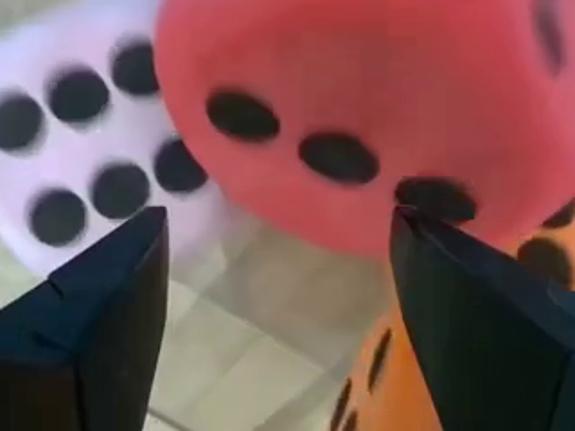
Is the red die at column 376, row 17 on the left or right of the gripper as seen in the photo?
right
